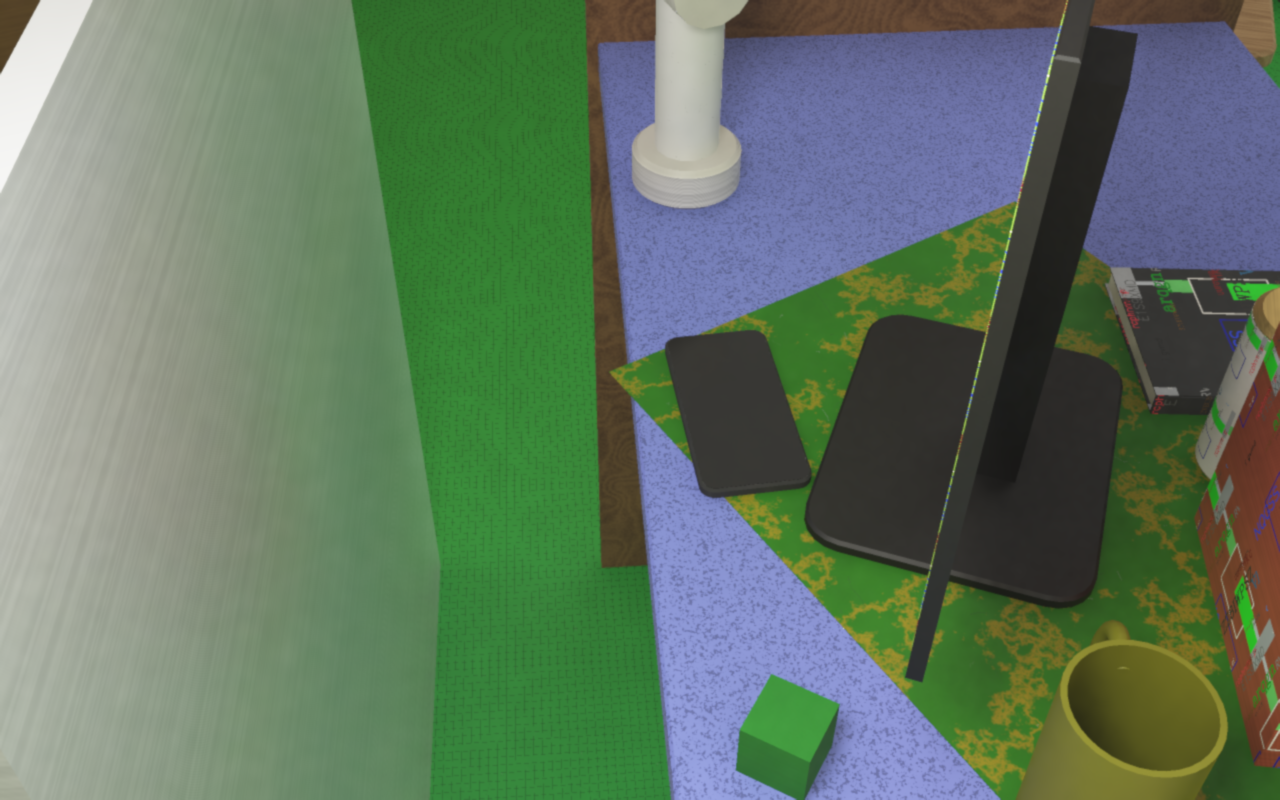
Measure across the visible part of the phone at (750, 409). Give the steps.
True size ≈ 7.1 cm
Edge pixels: (683, 426), (787, 400)
Apparent size = √((787 - 683)² + (426 - 400)²) = 107 px
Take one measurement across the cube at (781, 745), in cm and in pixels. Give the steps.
True size ≈ 5.1 cm
Edge pixels: (764, 783), (808, 690)
Apparent size = √((808 - 764)² + (783 - 690)²) = 103 px
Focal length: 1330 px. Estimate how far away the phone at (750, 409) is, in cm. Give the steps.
Depth = focal length × true size / apparent size = 1330 × 7.1 / 107 = 88.3 cm
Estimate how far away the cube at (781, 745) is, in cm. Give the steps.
Depth = focal length × true size / apparent size = 1330 × 5.1 / 103 = 65.9 cm
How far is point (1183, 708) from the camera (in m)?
0.604
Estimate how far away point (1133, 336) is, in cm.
90.5
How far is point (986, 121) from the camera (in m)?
1.122
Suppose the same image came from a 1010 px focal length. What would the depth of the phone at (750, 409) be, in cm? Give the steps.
Depth = focal length × true size / apparent size = 1010 × 7.1 / 107 = 67.0 cm
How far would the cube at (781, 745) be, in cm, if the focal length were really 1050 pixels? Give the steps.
Depth = focal length × true size / apparent size = 1050 × 5.1 / 103 = 52.0 cm
